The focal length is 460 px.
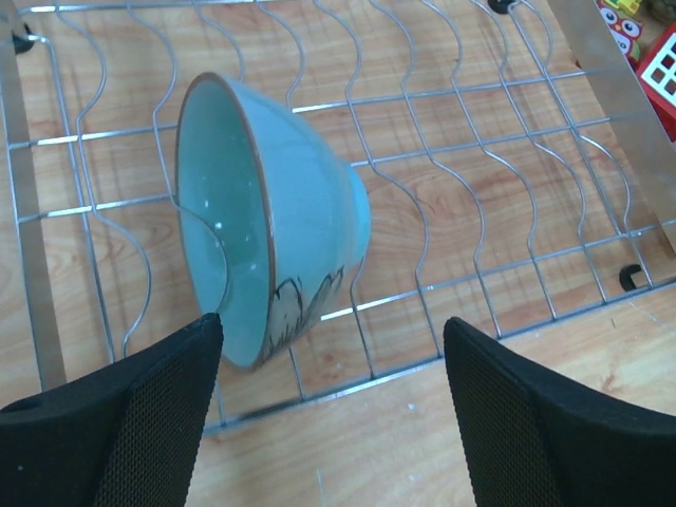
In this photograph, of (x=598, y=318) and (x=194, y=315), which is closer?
(x=194, y=315)

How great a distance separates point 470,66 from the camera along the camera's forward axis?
0.373m

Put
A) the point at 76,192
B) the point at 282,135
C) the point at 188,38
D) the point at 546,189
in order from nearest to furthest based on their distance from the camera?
the point at 282,135, the point at 76,192, the point at 188,38, the point at 546,189

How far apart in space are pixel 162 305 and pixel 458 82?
0.278 m

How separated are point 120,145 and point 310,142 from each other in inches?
7.00

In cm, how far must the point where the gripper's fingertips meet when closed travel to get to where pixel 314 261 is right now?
1.8

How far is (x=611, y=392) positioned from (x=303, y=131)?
0.282 m

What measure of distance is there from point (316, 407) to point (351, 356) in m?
0.036

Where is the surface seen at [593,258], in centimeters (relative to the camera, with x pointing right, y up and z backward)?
(19.1, -0.4, -34.1)

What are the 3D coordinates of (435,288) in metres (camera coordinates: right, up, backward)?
(0.065, -0.024, -0.305)

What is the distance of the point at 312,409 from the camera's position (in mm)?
264

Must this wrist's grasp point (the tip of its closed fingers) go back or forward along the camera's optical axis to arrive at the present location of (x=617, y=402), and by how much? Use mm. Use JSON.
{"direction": "back", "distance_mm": 72}

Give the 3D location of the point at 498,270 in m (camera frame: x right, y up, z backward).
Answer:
(0.111, -0.012, -0.317)

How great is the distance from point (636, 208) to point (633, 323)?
0.097m

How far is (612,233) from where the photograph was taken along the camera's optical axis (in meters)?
0.353

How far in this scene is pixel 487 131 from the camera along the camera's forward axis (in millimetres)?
356

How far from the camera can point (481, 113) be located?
0.360m

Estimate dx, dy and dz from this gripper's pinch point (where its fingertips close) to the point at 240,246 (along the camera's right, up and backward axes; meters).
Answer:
(-0.047, 0.023, -0.083)

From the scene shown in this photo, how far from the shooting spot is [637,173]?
1.029 ft

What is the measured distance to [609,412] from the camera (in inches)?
2.67

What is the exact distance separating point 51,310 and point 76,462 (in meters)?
0.225

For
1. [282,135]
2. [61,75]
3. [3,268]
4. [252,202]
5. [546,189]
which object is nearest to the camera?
[282,135]

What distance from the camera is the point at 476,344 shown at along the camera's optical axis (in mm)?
108

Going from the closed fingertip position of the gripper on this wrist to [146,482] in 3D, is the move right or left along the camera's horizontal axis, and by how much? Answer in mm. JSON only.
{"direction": "left", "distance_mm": 32}

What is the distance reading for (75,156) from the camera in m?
0.278

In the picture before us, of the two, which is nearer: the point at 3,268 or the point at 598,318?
the point at 3,268

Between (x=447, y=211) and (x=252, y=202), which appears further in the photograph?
(x=447, y=211)
